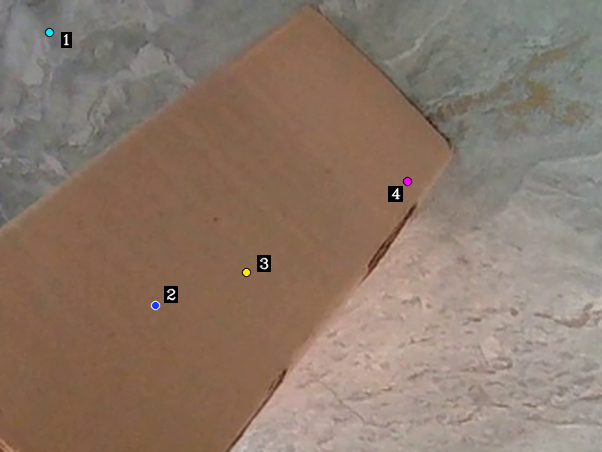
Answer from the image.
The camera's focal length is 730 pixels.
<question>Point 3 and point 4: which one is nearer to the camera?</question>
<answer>point 3</answer>
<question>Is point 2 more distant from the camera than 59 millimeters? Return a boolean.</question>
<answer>True</answer>
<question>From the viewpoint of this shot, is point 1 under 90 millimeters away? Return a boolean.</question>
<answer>False</answer>
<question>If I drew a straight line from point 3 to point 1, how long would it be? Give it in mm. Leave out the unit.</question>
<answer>111</answer>
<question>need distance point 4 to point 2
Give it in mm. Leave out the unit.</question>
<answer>56</answer>
